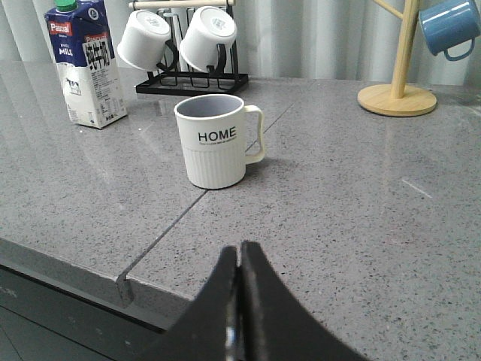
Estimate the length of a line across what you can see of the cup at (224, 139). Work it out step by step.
Actual size ≈ 11.5 cm
Edge pixels: (215, 94), (233, 184)
Apparent size = √((233 − 215)² + (184 − 94)²) = 92 px
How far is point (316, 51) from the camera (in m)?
0.81
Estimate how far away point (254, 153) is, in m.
0.53
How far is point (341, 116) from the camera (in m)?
0.62
